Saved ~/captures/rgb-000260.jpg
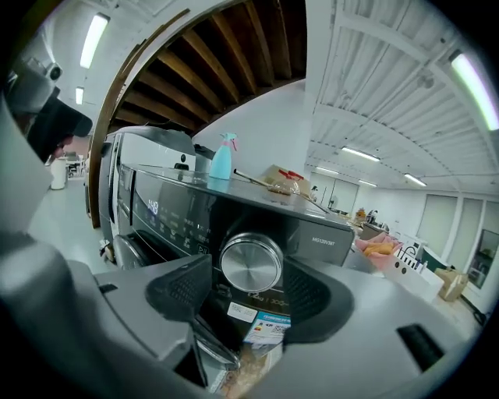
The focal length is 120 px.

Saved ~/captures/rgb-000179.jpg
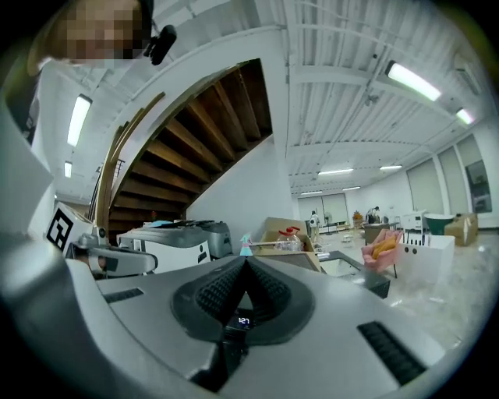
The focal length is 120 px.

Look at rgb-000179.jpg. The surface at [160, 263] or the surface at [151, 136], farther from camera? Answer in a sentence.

I'd go with the surface at [151, 136].

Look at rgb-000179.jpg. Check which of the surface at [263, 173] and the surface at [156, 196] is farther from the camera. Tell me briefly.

The surface at [263, 173].

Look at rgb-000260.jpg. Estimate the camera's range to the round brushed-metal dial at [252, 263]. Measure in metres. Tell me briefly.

Around 0.10 m.

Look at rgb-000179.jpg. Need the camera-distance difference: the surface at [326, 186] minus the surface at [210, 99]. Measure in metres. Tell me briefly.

Around 3.99 m, I think.

